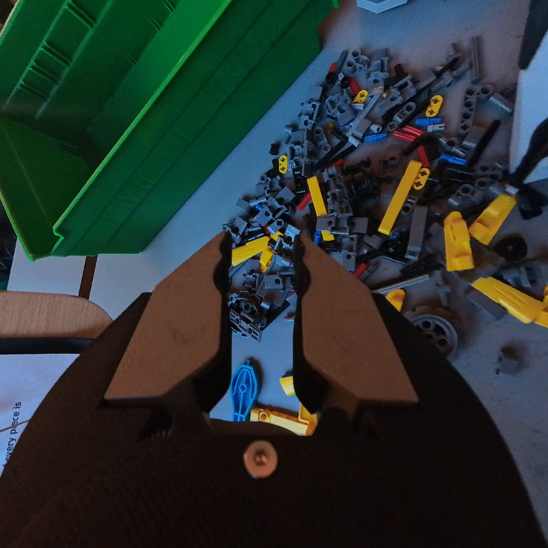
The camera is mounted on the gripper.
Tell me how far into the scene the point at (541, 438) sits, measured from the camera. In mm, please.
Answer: 178 millimetres
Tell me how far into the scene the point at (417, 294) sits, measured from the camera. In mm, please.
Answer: 205 millimetres
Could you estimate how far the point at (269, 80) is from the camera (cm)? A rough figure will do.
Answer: 22 centimetres
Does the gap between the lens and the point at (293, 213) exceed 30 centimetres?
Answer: No
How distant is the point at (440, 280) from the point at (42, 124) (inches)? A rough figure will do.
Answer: 17 inches
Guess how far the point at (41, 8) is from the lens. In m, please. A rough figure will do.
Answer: 0.24 metres
